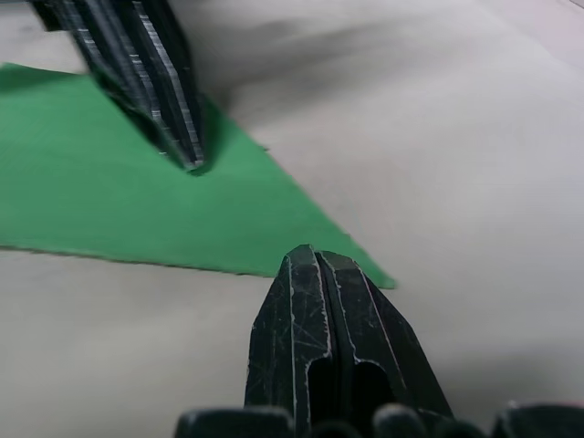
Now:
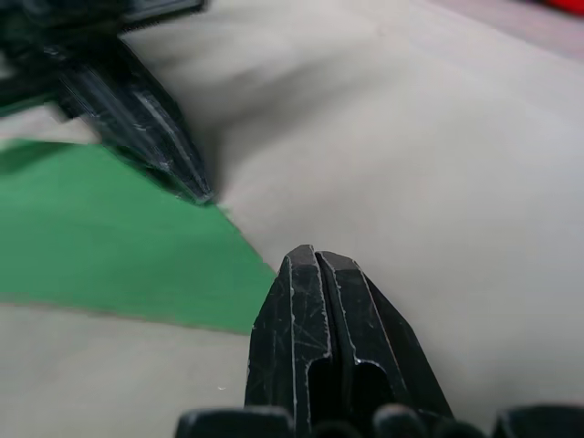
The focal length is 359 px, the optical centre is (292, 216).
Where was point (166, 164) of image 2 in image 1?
moved
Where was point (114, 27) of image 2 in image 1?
out of view
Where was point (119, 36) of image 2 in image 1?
out of view
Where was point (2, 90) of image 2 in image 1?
out of view
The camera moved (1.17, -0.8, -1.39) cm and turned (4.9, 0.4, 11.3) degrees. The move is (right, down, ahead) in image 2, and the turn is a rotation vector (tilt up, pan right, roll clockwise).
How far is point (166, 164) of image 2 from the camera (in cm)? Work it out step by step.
Same point in image 1: it moved, so can't triangulate
Depth by eye ≈ 12.8 cm
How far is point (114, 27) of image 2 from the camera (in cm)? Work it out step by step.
Same point in image 1: out of view, so can't triangulate
Depth by eye ≈ 13.7 cm
